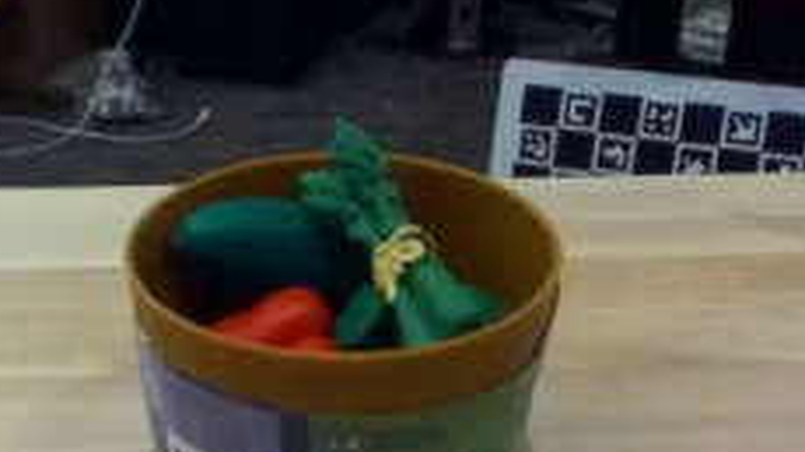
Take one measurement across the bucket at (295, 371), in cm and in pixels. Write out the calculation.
Real size ≈ 12.5 cm
Opposite edges: (141, 371), (533, 371)
Size in the image = 533 - 141 = 392 px
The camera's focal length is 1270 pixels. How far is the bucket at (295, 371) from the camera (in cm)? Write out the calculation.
Distance from the camera = focal length · real size / size in the image = 1270 · 12.5 / 392 = 40.5 cm
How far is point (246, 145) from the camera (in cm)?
291.0
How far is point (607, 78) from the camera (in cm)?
164.5
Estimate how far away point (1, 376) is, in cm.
53.2
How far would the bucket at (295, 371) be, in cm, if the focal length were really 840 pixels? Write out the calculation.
Distance from the camera = focal length · real size / size in the image = 840 · 12.5 / 392 = 26.8 cm
